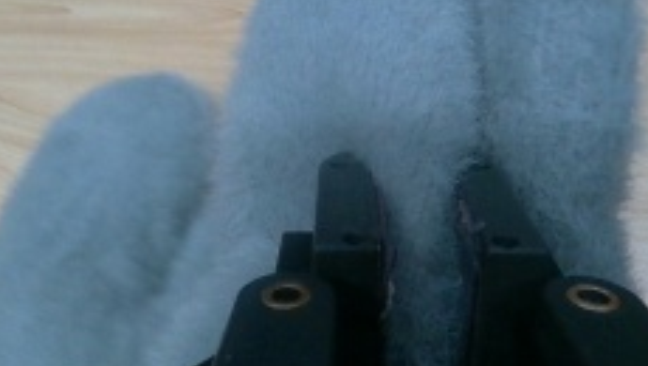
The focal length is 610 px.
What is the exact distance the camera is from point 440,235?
0.100m

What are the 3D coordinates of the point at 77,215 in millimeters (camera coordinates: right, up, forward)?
(-90, -12, 227)

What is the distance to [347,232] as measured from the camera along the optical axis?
8.1 cm

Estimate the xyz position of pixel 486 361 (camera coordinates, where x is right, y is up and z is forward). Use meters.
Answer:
(0.021, -0.023, 0.079)

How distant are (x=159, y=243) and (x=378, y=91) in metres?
0.125

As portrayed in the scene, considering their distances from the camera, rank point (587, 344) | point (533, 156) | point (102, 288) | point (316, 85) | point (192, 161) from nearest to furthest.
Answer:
point (587, 344)
point (533, 156)
point (316, 85)
point (102, 288)
point (192, 161)

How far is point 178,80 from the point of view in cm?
26.0

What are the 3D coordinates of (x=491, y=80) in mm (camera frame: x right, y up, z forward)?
(33, 20, 119)

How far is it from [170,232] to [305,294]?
161mm

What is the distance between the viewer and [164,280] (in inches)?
8.52

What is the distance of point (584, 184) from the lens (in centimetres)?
10.5

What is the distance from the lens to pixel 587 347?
61 mm

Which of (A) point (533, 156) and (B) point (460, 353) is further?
(A) point (533, 156)

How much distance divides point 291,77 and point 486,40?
0.044 meters

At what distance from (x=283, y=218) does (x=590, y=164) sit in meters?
0.059

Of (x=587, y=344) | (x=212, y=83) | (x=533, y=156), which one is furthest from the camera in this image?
(x=212, y=83)

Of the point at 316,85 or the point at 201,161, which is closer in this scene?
the point at 316,85

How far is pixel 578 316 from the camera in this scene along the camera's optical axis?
67mm

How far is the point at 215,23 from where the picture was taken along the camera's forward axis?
0.314 m

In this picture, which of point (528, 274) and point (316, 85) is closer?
point (528, 274)

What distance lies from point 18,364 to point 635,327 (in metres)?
0.196

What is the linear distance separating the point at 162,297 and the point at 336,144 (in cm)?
11.5

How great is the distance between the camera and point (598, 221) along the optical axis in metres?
0.102
